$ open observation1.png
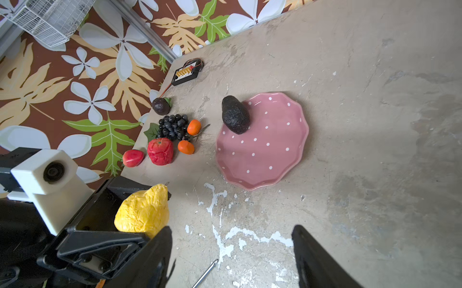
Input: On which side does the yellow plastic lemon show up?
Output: Left.
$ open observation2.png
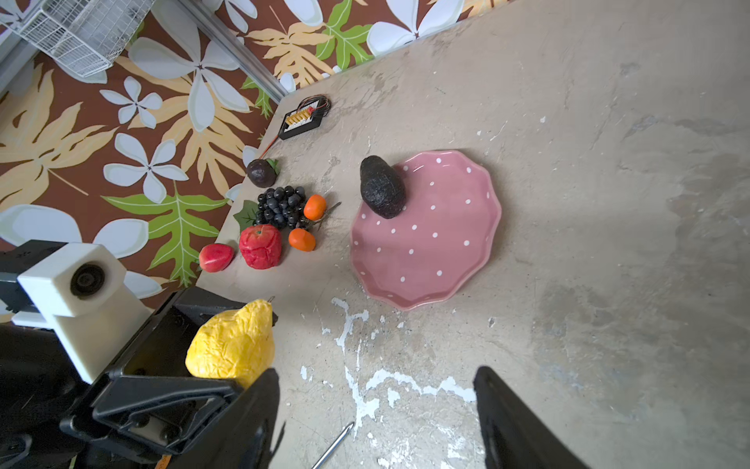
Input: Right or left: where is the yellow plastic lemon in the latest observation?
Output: Left.
